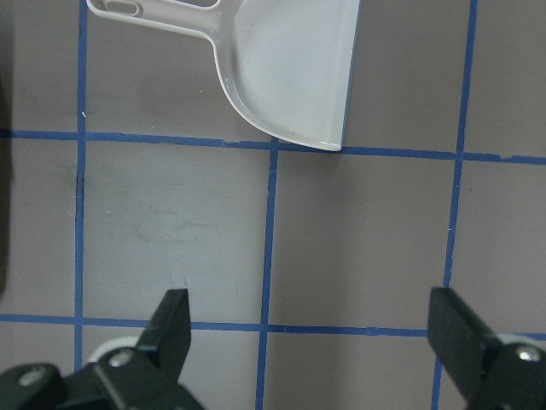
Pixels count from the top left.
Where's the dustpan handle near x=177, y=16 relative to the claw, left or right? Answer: The side of the gripper that the dustpan handle near x=177, y=16 is on is the left.
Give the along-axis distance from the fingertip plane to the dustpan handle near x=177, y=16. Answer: The approach depth from the fingertips to the dustpan handle near x=177, y=16 is about 29.4cm.
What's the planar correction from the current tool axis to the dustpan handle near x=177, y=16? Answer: The in-plane displacement from the gripper axis to the dustpan handle near x=177, y=16 amounts to 12.5cm left and 17.5cm up.
